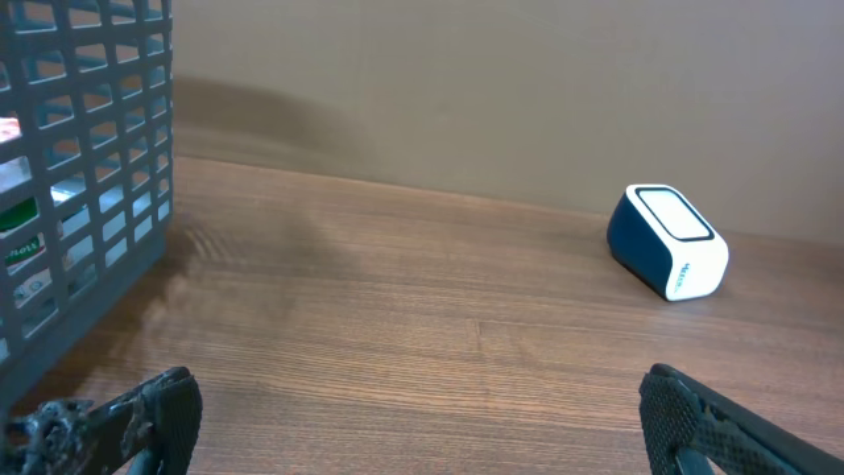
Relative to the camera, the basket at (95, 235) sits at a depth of 0.29 meters.
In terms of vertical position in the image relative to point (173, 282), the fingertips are further down.
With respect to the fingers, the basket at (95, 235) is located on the left.
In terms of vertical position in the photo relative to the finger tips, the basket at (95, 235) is further up.
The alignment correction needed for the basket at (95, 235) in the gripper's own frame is 0.22 meters left and 0.05 meters down.
